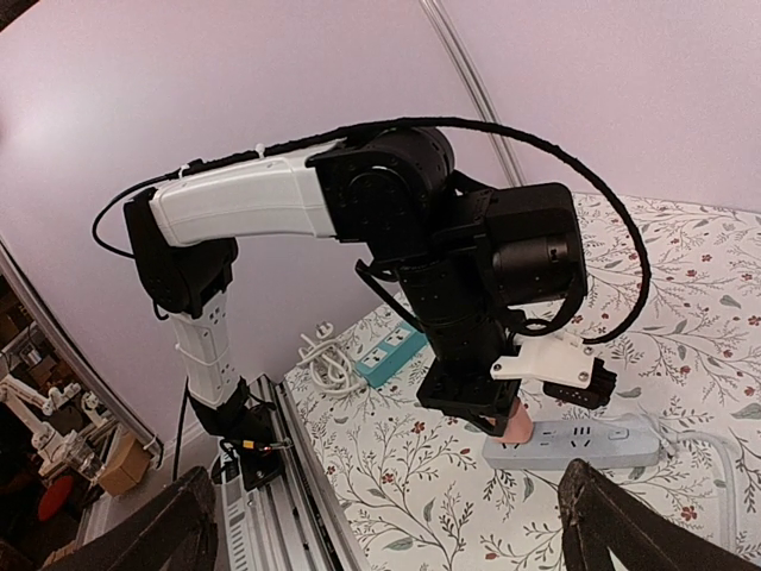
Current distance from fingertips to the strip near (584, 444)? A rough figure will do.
Around 30 centimeters.
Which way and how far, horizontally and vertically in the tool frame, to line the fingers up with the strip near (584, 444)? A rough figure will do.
18 centimeters to the right, 18 centimeters down.
